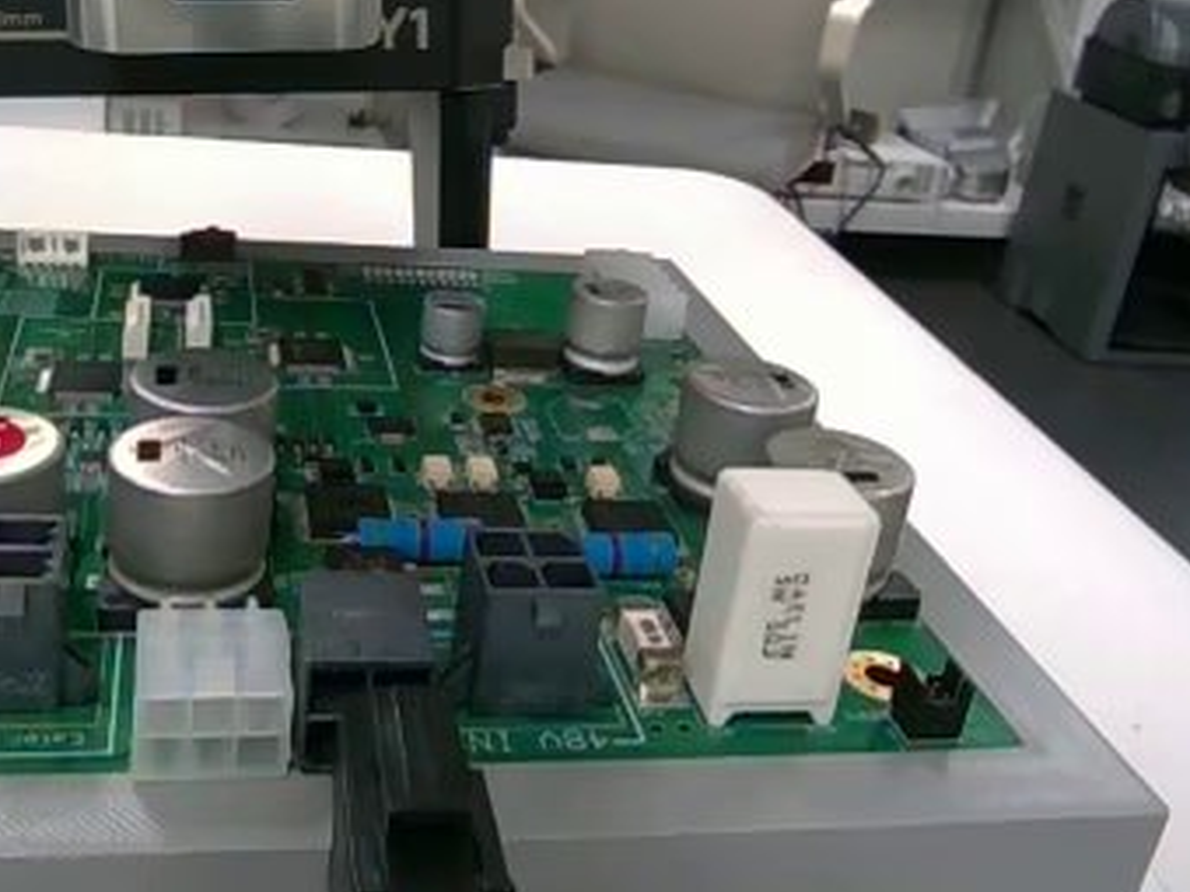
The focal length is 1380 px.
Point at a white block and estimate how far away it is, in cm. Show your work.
Pixel: (778, 596)
Edges: (758, 712), (804, 472)
Apparent span = sqrt((804 - 758)^2 + (712 - 472)^2) = 244 px
Physical span: about 2.4 cm
Depth = focal length * physical span / apparent span = 1380 * 2.4 / 244 = 13.6 cm
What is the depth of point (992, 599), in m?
0.450
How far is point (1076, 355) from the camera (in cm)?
274.7
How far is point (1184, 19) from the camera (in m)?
2.644
